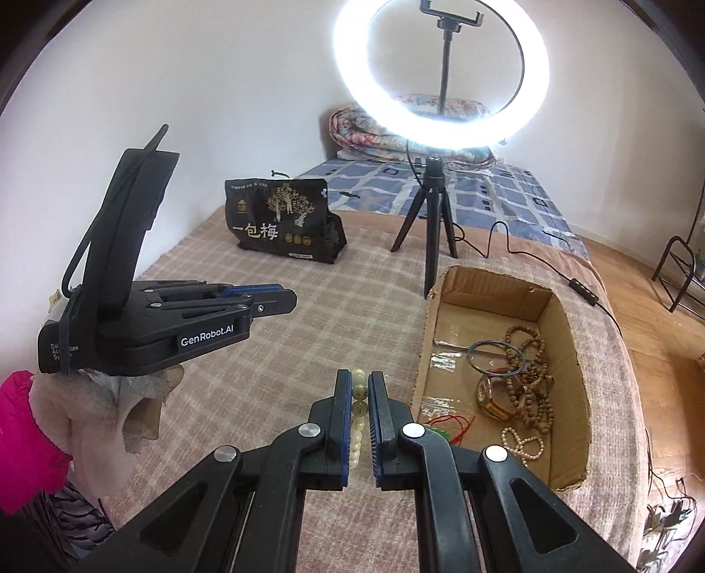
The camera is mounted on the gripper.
How far apart, point to point, are pixel [366, 91] and pixel [442, 370]? (in centimeters) about 34.5cm
How much distance lies between pixel [357, 514] and pixel [169, 189], point to point? (in centimeters) about 71.7cm
Which of pixel [357, 514] and pixel [442, 370] is at the front, depth-wise? pixel [357, 514]
From the viewpoint of this shot, is pixel [169, 189] under 20cm away? no
